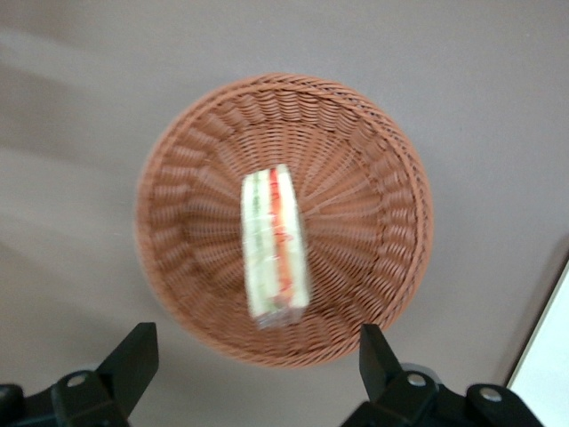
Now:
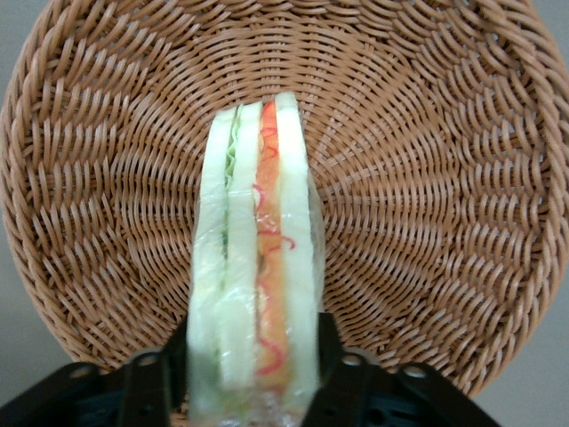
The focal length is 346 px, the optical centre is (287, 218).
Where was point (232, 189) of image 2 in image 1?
[259, 215]
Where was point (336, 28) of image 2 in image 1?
[306, 126]
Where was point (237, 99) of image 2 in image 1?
[256, 167]
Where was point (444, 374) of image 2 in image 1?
[379, 310]
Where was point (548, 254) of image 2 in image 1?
[420, 238]
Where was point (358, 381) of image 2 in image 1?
on the gripper
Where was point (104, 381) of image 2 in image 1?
on the gripper
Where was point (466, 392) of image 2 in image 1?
[390, 318]
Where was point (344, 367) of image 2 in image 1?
on the gripper
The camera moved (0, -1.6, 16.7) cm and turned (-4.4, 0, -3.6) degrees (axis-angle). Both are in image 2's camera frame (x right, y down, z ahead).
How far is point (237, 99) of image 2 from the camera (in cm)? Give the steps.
Same point in image 1: (256, 167)
Lens distortion: small
With the camera's turn undone = (256, 167) rotated by (4.4, 0, 3.6) degrees = (260, 138)
Shift in y = 138 − 99 = 39 px
Pixels from centre = 138 − 218 = -80 px
Depth = (focal length × move down − pixels from centre × move ahead) / shift = (346 × (-1.6) − (-80) × 16.7) / 39 = (-553.6 − (-1336)) / 39 = 782.4 / 39 = 20.1 cm
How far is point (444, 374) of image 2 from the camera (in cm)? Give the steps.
Same point in image 1: (379, 310)
Lens distortion: small
With the camera's turn undone = (379, 310) rotated by (4.4, 0, 3.6) degrees = (372, 288)
Shift in y = 288 − 374 = -86 px
Pixels from centre = 288 − 218 = 70 px
Depth = (focal length × move down − pixels from centre × move ahead) / shift = (346 × (-1.6) − 70 × 16.7) / (-86) = (-553.6 − 1169) / (-86) = -1722.6 / (-86) = 20.0 cm
